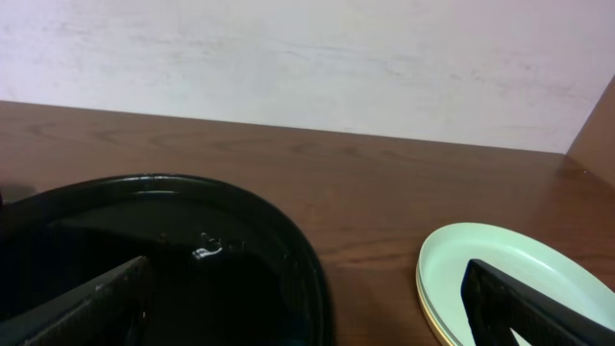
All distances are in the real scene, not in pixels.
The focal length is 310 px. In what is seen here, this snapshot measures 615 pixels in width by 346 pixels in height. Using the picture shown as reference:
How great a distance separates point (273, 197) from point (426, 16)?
389 mm

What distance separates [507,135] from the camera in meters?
0.614

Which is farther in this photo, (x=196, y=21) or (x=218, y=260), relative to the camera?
(x=196, y=21)

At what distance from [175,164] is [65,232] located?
0.541 feet

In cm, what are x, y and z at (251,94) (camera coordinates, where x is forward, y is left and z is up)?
(57.5, 9.8, 14.2)

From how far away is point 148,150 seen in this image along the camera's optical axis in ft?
1.581

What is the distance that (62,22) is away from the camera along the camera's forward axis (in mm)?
515

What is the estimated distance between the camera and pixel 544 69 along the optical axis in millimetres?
549

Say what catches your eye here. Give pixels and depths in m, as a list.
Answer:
- mint plate (480, 247): 0.342 m

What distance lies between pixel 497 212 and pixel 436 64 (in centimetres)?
27.5

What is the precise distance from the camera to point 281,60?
21.37 inches

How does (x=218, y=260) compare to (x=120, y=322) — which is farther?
(x=218, y=260)

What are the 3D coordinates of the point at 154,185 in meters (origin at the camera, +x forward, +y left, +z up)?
(0.380, 0.184, -0.017)

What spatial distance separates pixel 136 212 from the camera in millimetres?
350

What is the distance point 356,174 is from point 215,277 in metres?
0.268

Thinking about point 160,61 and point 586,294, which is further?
point 160,61

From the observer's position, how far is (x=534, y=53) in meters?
0.535

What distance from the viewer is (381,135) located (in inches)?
24.32
